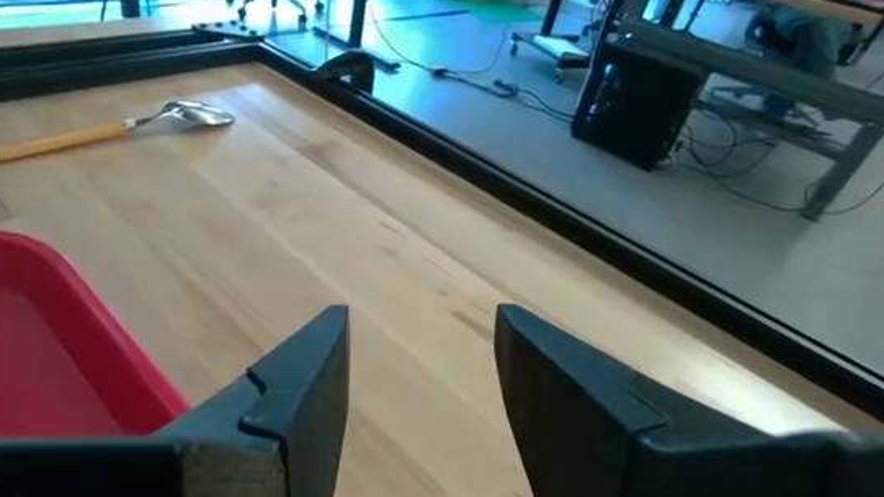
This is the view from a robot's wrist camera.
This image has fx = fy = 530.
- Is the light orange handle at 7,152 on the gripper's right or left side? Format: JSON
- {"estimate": "left"}
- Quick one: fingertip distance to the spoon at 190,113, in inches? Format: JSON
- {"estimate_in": 17.0}
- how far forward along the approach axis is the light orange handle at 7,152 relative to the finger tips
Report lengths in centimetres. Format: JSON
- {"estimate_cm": 29.2}
